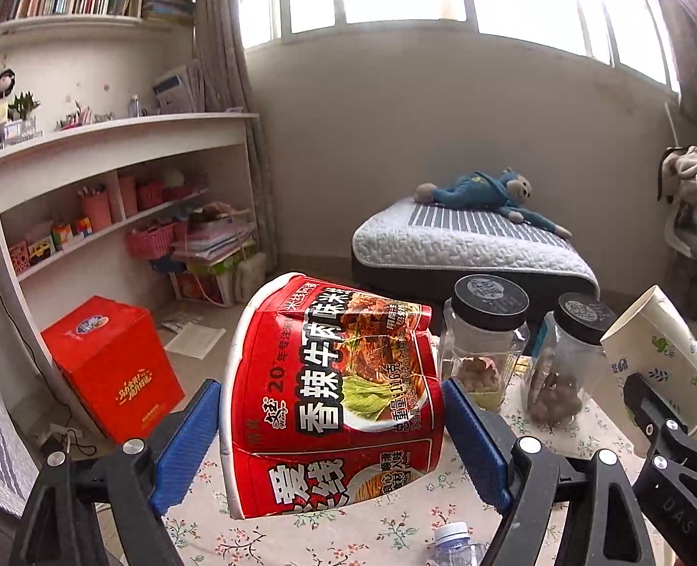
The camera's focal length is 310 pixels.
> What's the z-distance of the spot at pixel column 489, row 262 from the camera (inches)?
22.5 inches
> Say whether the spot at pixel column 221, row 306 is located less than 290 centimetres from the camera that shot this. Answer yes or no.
Yes
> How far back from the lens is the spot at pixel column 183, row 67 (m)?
0.887 metres
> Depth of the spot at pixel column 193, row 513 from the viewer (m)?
0.232 metres
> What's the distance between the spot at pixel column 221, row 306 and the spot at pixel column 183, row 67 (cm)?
104.3 centimetres
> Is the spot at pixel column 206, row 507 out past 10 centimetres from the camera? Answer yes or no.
Yes
